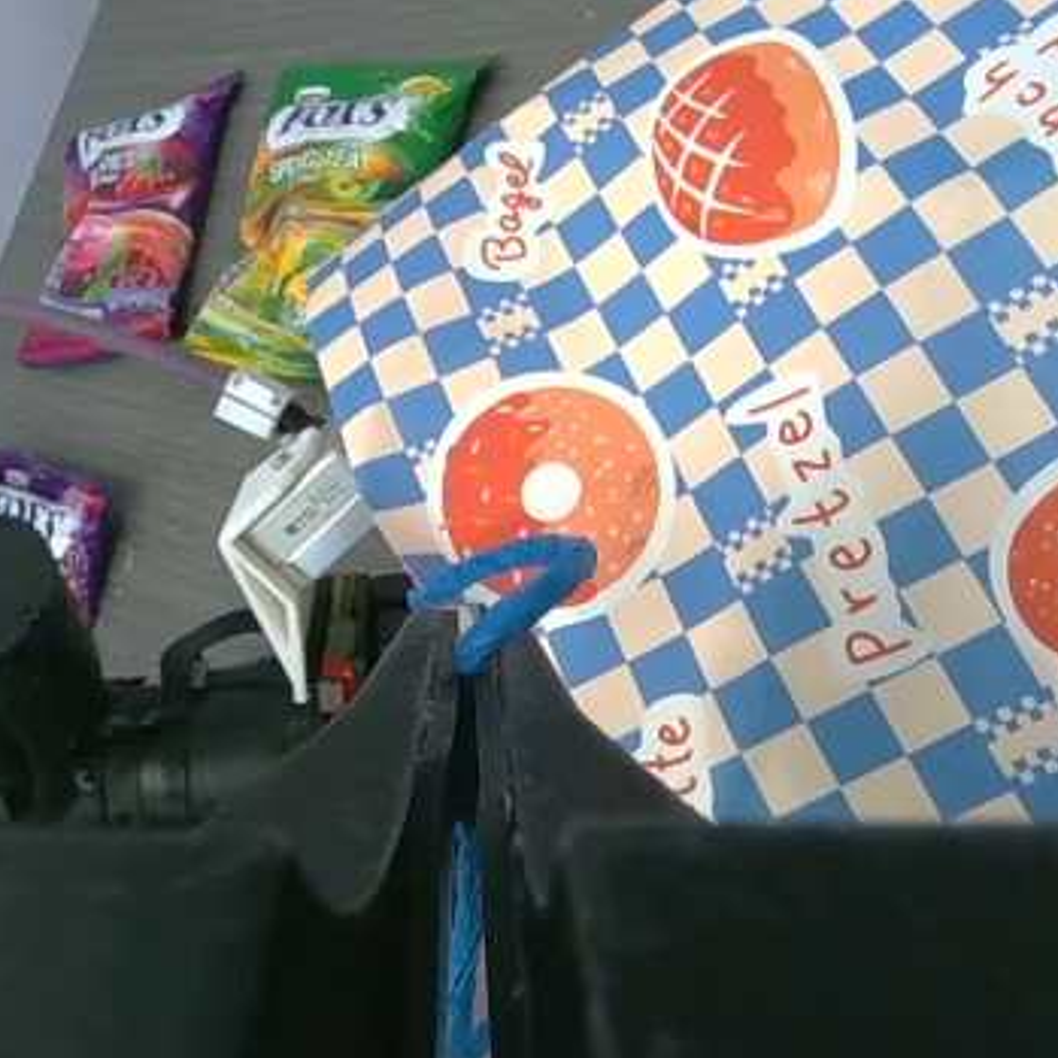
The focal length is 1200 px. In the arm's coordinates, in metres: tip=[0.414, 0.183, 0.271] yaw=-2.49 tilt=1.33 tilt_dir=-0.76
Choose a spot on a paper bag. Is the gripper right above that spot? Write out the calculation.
Paper bag: pixel (968, 301)
Spot straight below the gripper: (715, 742)
Offset right in the image: about 0.054 m
Offset up in the image: about 0.071 m
Image right, in the arm's axes = (cos(yaw), sin(yaw)) = (cos(-2.49), sin(-2.49)) = (-0.795, -0.606)
Image up, in the arm's axes = (-sin(yaw), cos(yaw)) = (0.606, -0.795)
Move = offset right * image right + offset up * image up = 0.054 * (-0.795, -0.606) + 0.071 * (0.606, -0.795) = (0.000, -0.089) m
New position = tip + move = (0.414, 0.183) + (0.000, -0.089) = (0.414, 0.094) m
Distance to move = sqrt(0.000^2 + (-0.089)^2) = 0.089 m
Lined up (within 0.02 m)? 0.089 >= 0.02, so no
